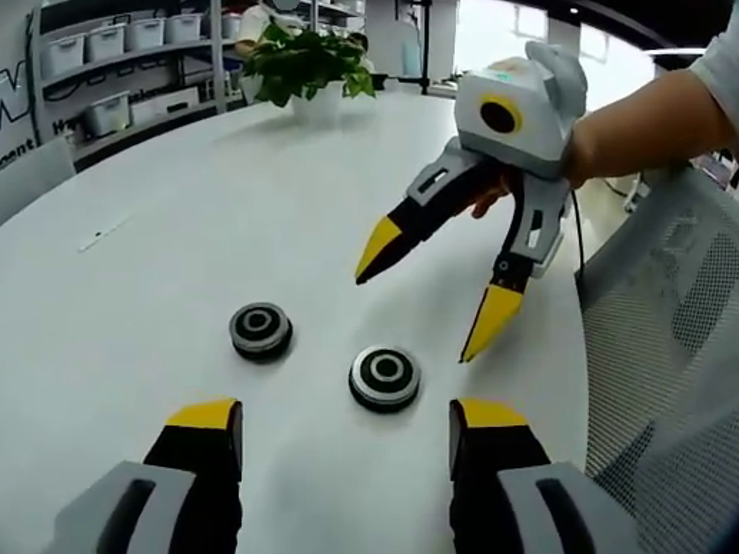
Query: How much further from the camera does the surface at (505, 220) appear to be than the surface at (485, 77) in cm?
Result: 23.2 centimeters behind.
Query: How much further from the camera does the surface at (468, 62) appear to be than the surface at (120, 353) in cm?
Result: 396.5 centimeters behind.
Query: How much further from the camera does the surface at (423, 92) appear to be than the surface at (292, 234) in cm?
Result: 148.0 centimeters behind.
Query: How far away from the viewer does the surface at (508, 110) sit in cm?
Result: 13.8 centimeters, roughly.
